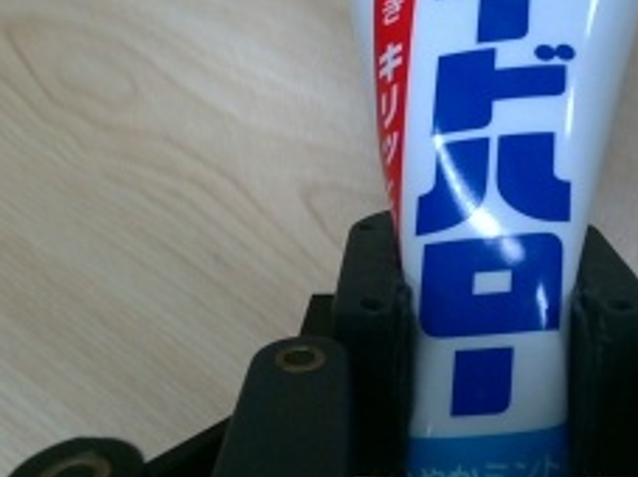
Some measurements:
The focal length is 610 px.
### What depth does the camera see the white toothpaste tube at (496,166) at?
0.081m

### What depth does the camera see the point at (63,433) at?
0.153m

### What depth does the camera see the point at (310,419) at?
0.062m

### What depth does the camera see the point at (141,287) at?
0.154m

